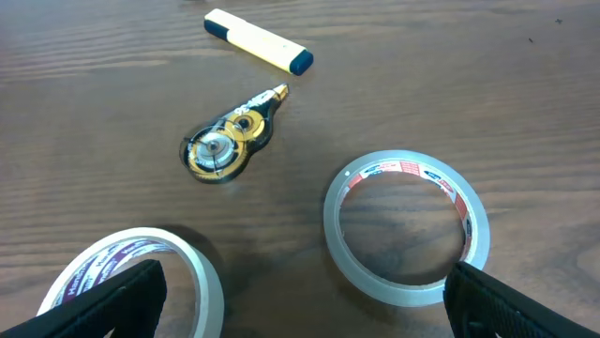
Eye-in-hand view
Operator: In which direction and by how much should the end effector translate sideways to align with the yellow-black correction tape dispenser at pixel column 219, row 145?
Robot: 57 mm to the left.
Operator: Estimate how far the tape roll at pixel column 400, row 161 sits to the left or right of the gripper tips.
Robot: 66 mm to the right.
Operator: Ignoring left-right and up-down, how far ahead of the fingers along the gripper's pointing direction is the yellow-black correction tape dispenser at pixel column 219, row 145?
Robot: Around 130 mm.
Operator: In the picture from the camera on the wrist, what's the up/down difference between the yellow highlighter at pixel column 276, row 50 and the gripper's direction line?
Robot: 49 mm up.
Operator: what sideways move puts the gripper in line with the yellow highlighter at pixel column 276, row 50?
Robot: 22 mm to the left.
Operator: How far is it, along the gripper's heading, from the fingertips to the tape roll at pixel column 400, row 161?
Robot: Around 112 mm.
Operator: How far should the end effector advance along its axis to be level with the yellow highlighter at pixel column 276, row 50?
Robot: Around 205 mm.
